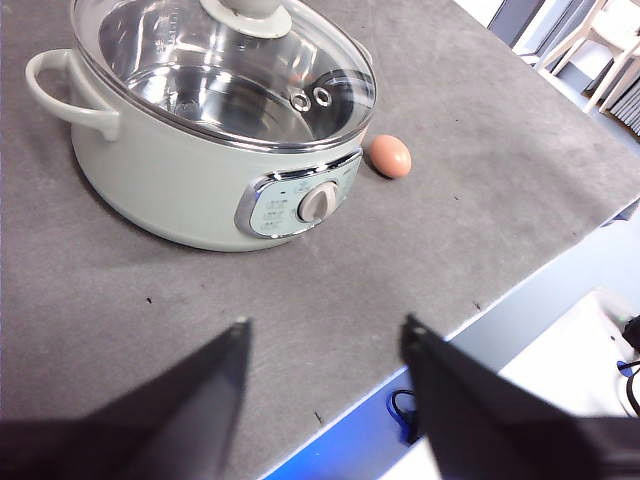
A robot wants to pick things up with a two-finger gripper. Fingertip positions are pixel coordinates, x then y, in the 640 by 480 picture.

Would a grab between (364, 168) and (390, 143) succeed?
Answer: Yes

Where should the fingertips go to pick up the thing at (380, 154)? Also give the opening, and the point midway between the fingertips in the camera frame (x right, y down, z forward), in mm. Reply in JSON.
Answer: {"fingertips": [[366, 140], [411, 181]], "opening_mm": 78, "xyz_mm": [76, -99, 561]}

